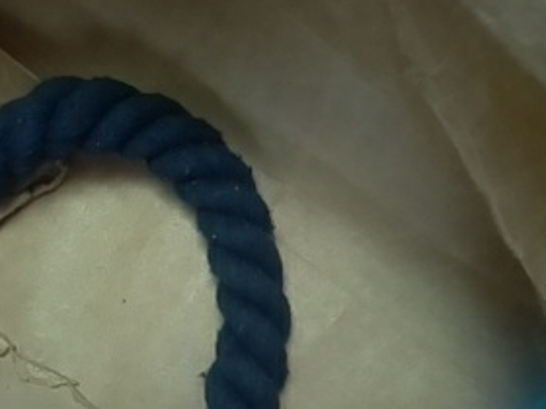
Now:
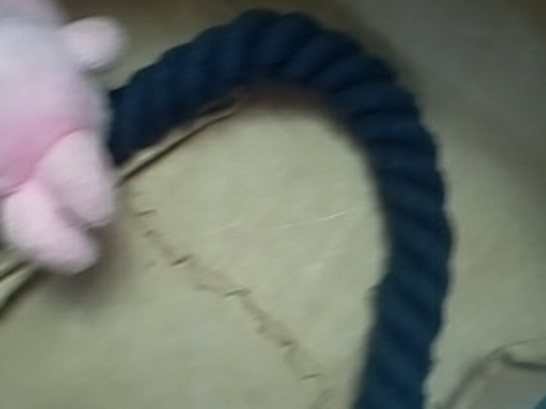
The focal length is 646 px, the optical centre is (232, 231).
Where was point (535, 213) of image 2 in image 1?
[385, 276]
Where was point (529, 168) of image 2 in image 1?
[376, 227]
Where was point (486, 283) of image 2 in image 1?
[333, 358]
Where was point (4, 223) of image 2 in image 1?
out of view
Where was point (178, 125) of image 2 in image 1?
out of view
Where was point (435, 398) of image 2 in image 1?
out of view
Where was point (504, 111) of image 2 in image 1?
[342, 167]
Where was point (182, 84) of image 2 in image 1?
out of view
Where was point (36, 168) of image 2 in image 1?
out of view
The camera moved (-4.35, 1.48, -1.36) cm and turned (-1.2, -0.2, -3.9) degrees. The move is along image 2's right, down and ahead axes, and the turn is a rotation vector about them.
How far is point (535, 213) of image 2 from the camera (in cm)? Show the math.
In image 1: (385, 276)
Lens distortion: small
With the camera's turn undone = (385, 276) rotated by (1.2, 0.2, 3.9) degrees = (384, 273)
Parallax in x = 384 - 535 = -151 px
Pixels from centre = 384 - 232 = 152 px
Depth = (focal length * move right - pixels from centre * move ahead) / parallax = (646 * (-4.35) - 152 * (-1.36)) / (-151) = (-2810.1 - (-206.72)) / (-151) = -2603.38 / (-151) = 17.2 cm
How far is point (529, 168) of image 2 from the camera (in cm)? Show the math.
In image 1: (376, 227)
Lens distortion: small
With the camera's turn undone = (376, 227) rotated by (1.2, 0.2, 3.9) degrees = (379, 223)
Parallax in x = 379 - 529 = -150 px
Pixels from centre = 379 - 232 = 147 px
Depth = (focal length * move right - pixels from centre * move ahead) / parallax = (646 * (-4.35) - 147 * (-1.36)) / (-150) = (-2810.1 - (-199.92)) / (-150) = -2610.18 / (-150) = 17.4 cm
